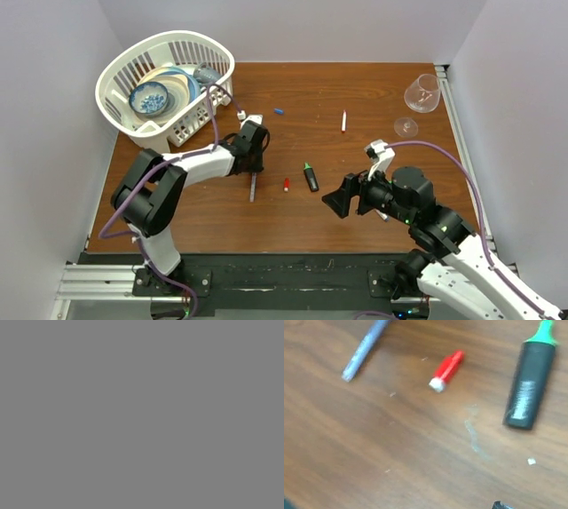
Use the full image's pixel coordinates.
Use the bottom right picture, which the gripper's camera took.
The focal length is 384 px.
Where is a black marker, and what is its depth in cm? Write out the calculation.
Position in the image: (531, 383)
Edges: (516, 369), (548, 377)
Span in pixels = sqrt((548 - 516)^2 + (377 - 369)^2) = 33 px
Real span: about 2.6 cm
Distance from the camera = focal length * real span / span in pixels = 384 * 2.6 / 33 = 30.3 cm
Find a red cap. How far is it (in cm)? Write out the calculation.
Position in the image: (447, 370)
Edges: (434, 388), (459, 350)
Span in pixels = sqrt((459 - 434)^2 + (388 - 350)^2) = 45 px
Real span: about 4.2 cm
Distance from the camera = focal length * real span / span in pixels = 384 * 4.2 / 45 = 35.8 cm
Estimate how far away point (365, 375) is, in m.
0.409
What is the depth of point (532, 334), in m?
0.337
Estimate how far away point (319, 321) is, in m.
0.456
